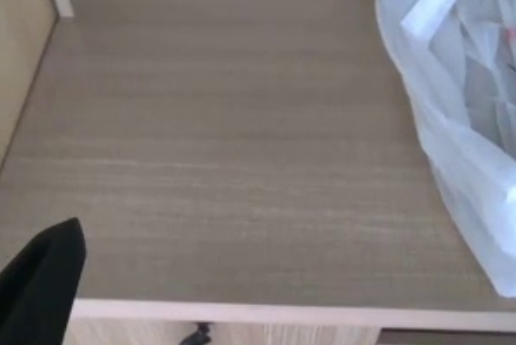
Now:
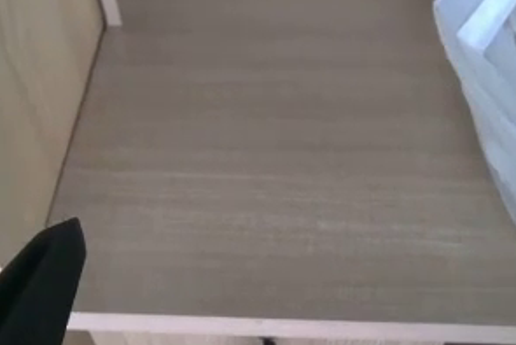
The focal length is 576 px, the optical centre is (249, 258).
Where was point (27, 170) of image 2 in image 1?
out of view
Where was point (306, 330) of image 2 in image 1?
[241, 314]
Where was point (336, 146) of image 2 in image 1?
[278, 134]
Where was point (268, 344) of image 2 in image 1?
[202, 328]
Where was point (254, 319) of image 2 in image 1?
[188, 304]
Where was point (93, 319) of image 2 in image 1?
hidden
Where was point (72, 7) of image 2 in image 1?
out of view
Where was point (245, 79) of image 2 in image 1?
[193, 69]
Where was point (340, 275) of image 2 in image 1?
[271, 260]
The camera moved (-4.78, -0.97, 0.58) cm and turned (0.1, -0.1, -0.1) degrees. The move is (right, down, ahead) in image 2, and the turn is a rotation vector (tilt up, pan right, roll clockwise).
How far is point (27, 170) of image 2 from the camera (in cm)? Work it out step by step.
Same point in image 1: out of view, so can't triangulate
Depth by eye ~ 39.4 cm
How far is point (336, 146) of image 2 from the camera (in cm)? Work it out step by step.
Same point in image 1: (278, 134)
Lens distortion: small
Corrected for the turn = (278, 134) rotated by (-0.1, 0.1, 0.1) degrees = (279, 135)
Shift in x = 279 - 336 = -57 px
Pixels from centre = 279 - 249 = 30 px
Depth = (focal length * move right - pixels from centre * move ahead) / shift = (576 * (-4.78) - 30 * 0.58) / (-57) = (-2753.28 - 17.4) / (-57) = -2770.68 / (-57) = 48.6 cm
